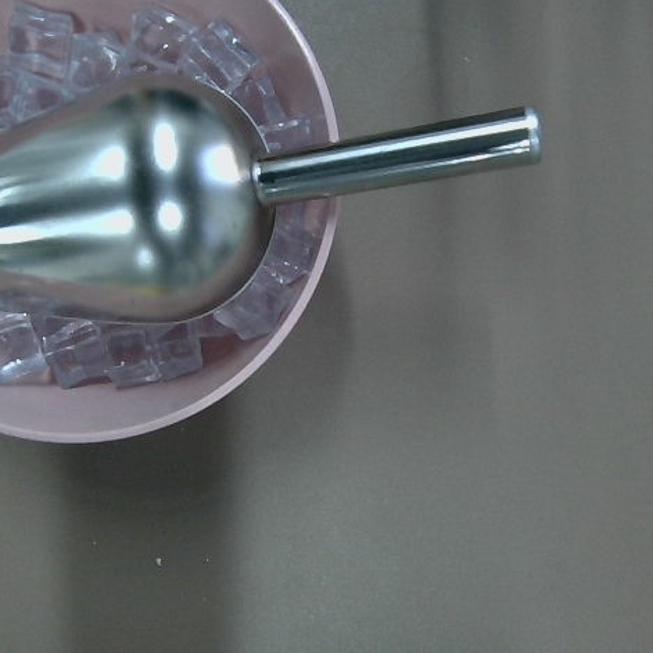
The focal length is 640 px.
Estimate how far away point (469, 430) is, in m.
0.33
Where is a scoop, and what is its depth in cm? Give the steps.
Position in the image: (119, 205)
Endpoints: (218, 92), (218, 305)
Span in pixels = 305 - 92 = 213 px
Physical span ≈ 7.8 cm
Depth = focal length * physical span / span in pixels = 640 * 7.8 / 213 = 23.4 cm
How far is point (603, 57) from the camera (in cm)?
33.0
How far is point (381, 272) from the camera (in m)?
0.33
